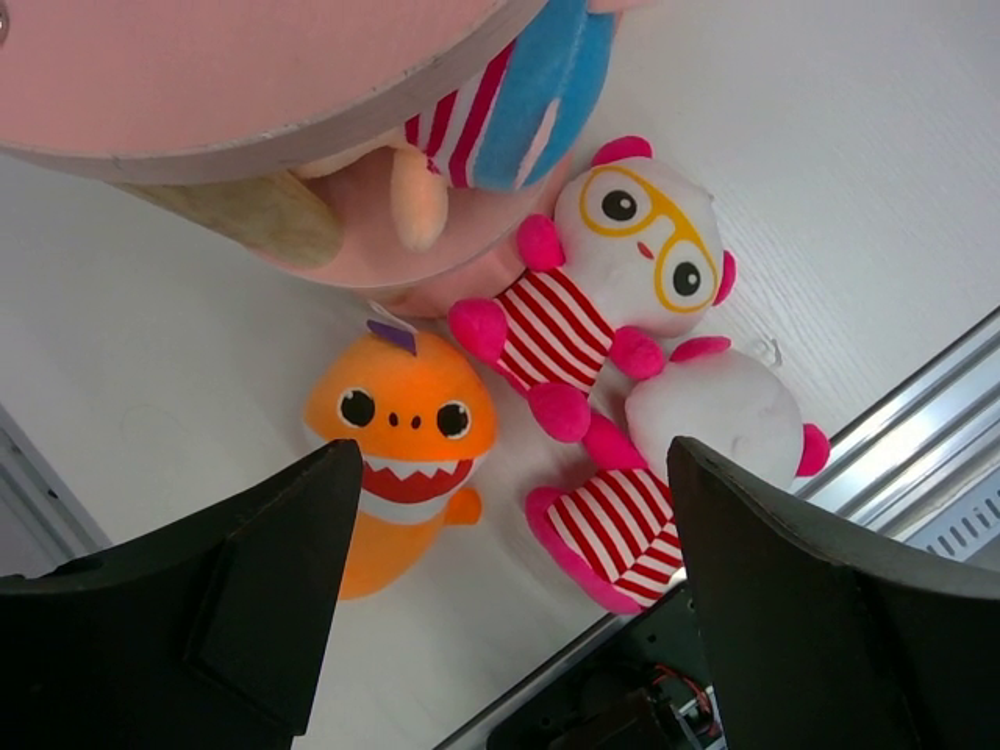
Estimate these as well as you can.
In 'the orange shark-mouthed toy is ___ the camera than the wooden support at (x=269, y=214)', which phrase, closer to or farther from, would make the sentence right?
Farther from.
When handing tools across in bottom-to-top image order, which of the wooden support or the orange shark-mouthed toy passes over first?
The orange shark-mouthed toy.
